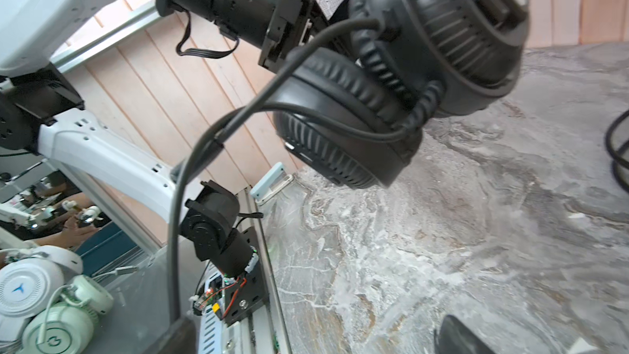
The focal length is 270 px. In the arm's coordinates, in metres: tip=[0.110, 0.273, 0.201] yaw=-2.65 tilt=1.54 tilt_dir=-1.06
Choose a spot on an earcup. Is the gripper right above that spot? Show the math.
Earcup: pixel (329, 85)
Spot straight below the gripper: below the picture
Gap right in the picture ≈ 0.037 m
Gap up in the picture ≈ 0.076 m
Picture right, in the arm's axes = (cos(yaw), sin(yaw)) = (cos(-2.65), sin(-2.65)) = (-0.882, -0.472)
Picture up, in the arm's axes = (-sin(yaw), cos(yaw)) = (0.472, -0.882)
Move = gap right × picture right + gap up × picture up = 0.037 × (-0.882, -0.472) + 0.076 × (0.472, -0.882) = (0.003, -0.084) m
New position = tip + move = (0.110, 0.273) + (0.003, -0.084) = (0.113, 0.189) m
Distance to move = √(0.003² + (-0.084)²) = 0.084 m
Lined up (within 0.02 m)? 0.084 ≥ 0.02, so no
